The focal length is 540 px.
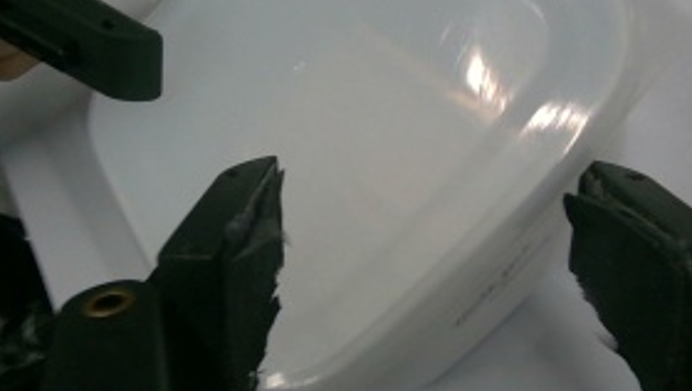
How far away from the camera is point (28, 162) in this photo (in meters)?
0.271

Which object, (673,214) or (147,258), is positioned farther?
(147,258)

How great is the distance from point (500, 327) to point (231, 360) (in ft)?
0.317

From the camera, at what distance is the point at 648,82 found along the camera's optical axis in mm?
156

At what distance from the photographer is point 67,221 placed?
243 mm

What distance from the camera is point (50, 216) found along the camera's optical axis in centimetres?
24.9

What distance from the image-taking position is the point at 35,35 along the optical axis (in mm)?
142

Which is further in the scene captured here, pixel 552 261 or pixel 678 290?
pixel 552 261

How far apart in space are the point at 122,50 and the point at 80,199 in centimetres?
12.8

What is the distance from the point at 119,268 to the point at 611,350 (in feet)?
0.585

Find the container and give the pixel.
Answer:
(379,105)

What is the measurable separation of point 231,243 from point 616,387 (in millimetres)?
110

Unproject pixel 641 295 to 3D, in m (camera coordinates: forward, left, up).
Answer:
(0.076, -0.043, -0.015)

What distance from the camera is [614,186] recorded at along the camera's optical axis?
0.277ft

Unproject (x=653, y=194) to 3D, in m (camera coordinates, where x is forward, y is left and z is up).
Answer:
(0.081, -0.048, 0.000)

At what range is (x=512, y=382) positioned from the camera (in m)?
0.143

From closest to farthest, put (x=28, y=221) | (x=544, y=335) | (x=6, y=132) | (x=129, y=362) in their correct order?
(x=129, y=362) → (x=544, y=335) → (x=28, y=221) → (x=6, y=132)

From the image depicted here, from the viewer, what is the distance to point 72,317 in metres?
0.067
